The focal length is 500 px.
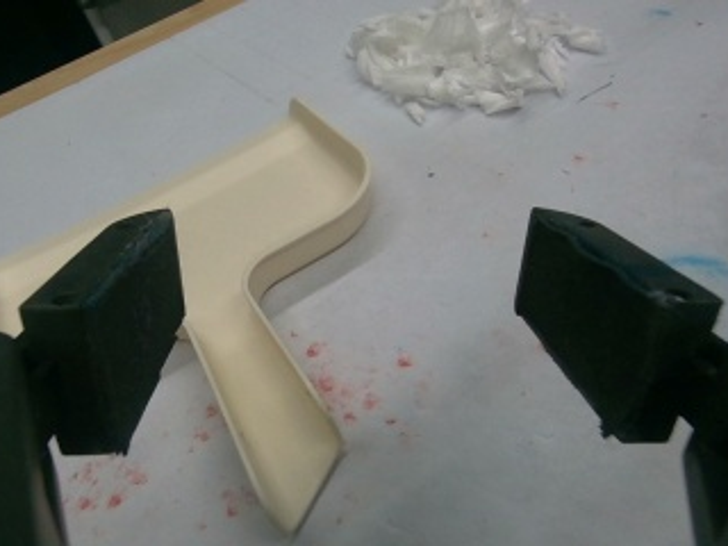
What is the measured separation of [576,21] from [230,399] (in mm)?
289

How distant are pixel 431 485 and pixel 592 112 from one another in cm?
19.1

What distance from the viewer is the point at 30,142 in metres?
0.302

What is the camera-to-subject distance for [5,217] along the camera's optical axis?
254mm

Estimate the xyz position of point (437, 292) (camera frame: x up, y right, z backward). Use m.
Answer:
(-0.007, 0.027, -0.187)

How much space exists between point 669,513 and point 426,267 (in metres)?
0.105

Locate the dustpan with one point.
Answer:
[230,224]

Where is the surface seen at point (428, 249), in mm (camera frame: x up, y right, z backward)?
(10, 26, -201)

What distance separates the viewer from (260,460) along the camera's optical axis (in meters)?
0.153

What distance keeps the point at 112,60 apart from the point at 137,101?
5.11 inches

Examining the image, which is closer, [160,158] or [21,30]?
[160,158]

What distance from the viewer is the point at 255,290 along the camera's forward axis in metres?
0.191

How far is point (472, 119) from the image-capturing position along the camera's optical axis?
252 millimetres

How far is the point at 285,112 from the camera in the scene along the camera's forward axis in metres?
0.281

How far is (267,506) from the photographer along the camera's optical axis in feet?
0.464

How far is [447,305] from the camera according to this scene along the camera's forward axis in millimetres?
182

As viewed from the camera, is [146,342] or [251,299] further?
[251,299]

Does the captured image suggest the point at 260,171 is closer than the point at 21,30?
Yes
